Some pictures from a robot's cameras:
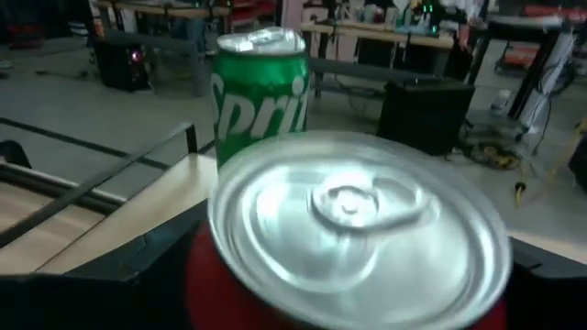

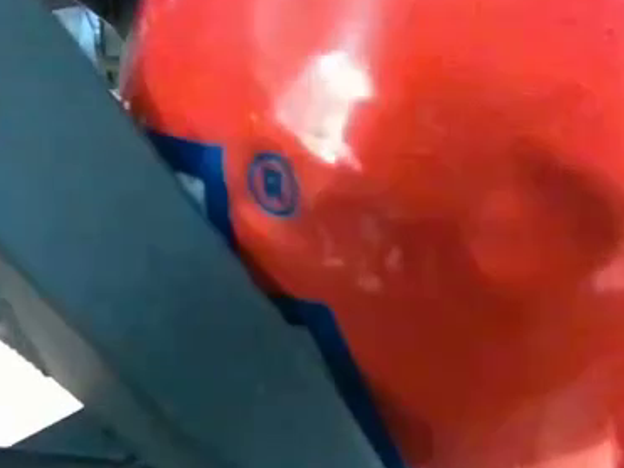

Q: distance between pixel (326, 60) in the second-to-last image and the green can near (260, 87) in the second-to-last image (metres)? 2.65
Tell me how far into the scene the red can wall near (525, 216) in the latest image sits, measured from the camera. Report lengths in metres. 0.05
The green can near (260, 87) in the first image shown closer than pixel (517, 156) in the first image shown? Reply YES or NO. YES
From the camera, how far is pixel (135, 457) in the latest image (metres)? 0.06
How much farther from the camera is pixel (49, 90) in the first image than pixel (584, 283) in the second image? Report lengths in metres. 3.13
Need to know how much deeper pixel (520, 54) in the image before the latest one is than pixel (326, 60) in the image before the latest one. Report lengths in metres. 1.36
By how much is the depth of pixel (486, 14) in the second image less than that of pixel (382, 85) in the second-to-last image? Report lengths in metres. 2.72
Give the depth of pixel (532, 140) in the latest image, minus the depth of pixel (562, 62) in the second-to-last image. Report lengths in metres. -2.36
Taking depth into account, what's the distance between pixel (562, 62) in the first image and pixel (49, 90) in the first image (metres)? 4.86
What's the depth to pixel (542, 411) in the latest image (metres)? 0.05
